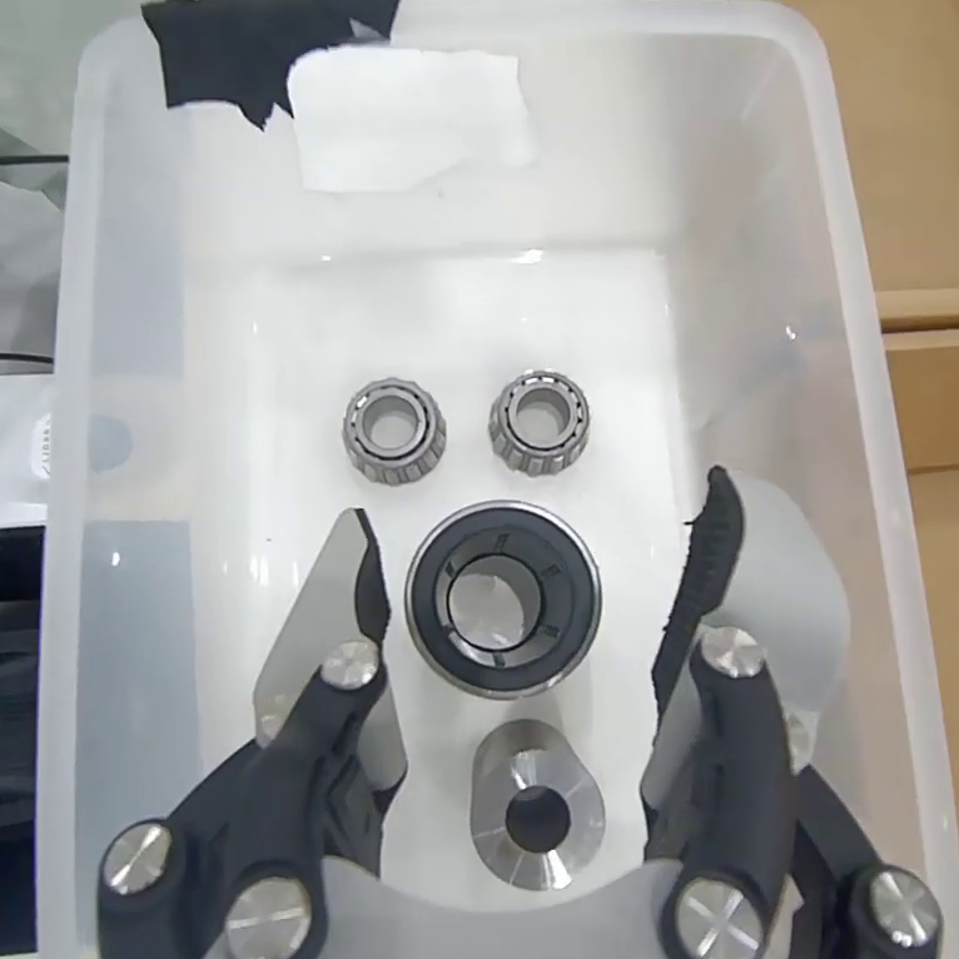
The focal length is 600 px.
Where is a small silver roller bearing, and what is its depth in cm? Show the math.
Position in the image: (393, 430)
Edge pixels: (377, 380), (410, 481)
Apparent size = √((410 - 377)² + (481 - 380)²) = 106 px
Actual size ≈ 3.9 cm
Distance from the camera = focal length × actual size / apparent size = 600 × 3.9 / 106 = 22.1 cm
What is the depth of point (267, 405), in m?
0.230
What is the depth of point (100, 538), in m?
0.136
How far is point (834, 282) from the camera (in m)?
0.148
